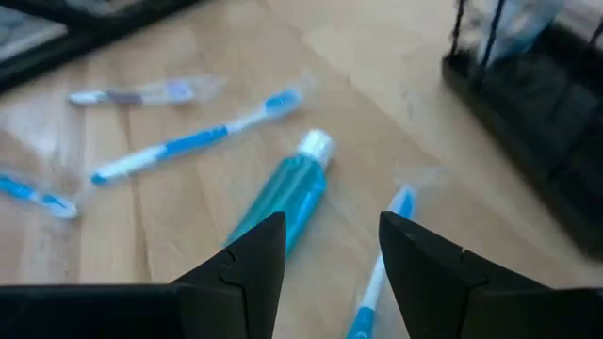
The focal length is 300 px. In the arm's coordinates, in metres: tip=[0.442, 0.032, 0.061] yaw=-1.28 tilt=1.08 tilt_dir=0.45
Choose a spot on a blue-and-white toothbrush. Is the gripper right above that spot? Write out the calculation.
Blue-and-white toothbrush: pixel (57, 205)
Spot straight below the gripper: (357, 280)
Offset right in the image ≈ -0.212 m
Offset up in the image ≈ 0.067 m
Image right, in the arm's axes = (cos(yaw), sin(yaw)) = (cos(-1.28), sin(-1.28)) = (0.287, -0.958)
Image up, in the arm's axes = (-sin(yaw), cos(yaw)) = (0.958, 0.287)
Move = offset right × image right + offset up × image up = -0.212 × (0.287, -0.958) + 0.067 × (0.958, 0.287) = (0.003, 0.222) m
Goal = tip + move = (0.442, 0.032) + (0.003, 0.222) = (0.445, 0.254) m
Length of the move = √(0.003² + 0.222²) = 0.222 m
Lined up (within 0.02 m)? 0.222 ≥ 0.02, so no
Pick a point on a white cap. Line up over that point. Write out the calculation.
White cap: pixel (317, 145)
Spot straight below the gripper: (357, 280)
Offset right in the image ≈ -0.013 m
Offset up in the image ≈ 0.077 m
Image right, in the arm's axes = (cos(yaw), sin(yaw)) = (cos(-1.28), sin(-1.28)) = (0.287, -0.958)
Image up, in the arm's axes = (-sin(yaw), cos(yaw)) = (0.958, 0.287)
Move = offset right × image right + offset up × image up = -0.013 × (0.287, -0.958) + 0.077 × (0.958, 0.287) = (0.070, 0.035) m
Goal = tip + move = (0.442, 0.032) + (0.070, 0.035) = (0.512, 0.067) m
Length of the move = √(0.070² + 0.035²) = 0.078 m
Already lined up (within 0.02 m)? 0.078 ≥ 0.02, so no
